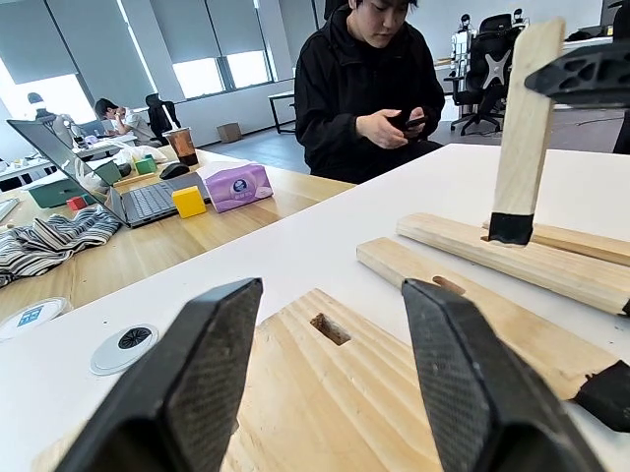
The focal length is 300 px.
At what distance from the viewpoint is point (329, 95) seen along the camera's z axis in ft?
2.985

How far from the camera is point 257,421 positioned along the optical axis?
170 mm

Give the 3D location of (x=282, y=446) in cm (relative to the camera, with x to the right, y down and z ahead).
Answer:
(-2.2, 9.8, 15.6)

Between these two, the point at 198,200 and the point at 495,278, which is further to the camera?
the point at 198,200

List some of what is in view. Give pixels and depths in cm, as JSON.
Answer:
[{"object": "board", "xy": [325, 414], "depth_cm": 16.5}]

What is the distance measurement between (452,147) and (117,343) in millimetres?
679

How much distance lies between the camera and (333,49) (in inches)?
34.70

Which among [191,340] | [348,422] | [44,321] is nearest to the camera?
[191,340]

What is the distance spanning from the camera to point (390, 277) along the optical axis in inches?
11.37

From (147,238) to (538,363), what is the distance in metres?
0.595

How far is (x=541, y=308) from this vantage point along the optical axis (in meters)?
0.230

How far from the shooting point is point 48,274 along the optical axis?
0.494 metres

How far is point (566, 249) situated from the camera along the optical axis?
0.932 ft

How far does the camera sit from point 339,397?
17.3cm

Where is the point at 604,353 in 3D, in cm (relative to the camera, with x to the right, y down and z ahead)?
(16.3, 5.5, 17.2)

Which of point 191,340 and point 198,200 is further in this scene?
point 198,200

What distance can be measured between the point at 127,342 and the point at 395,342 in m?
0.251

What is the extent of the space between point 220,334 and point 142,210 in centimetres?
71.6
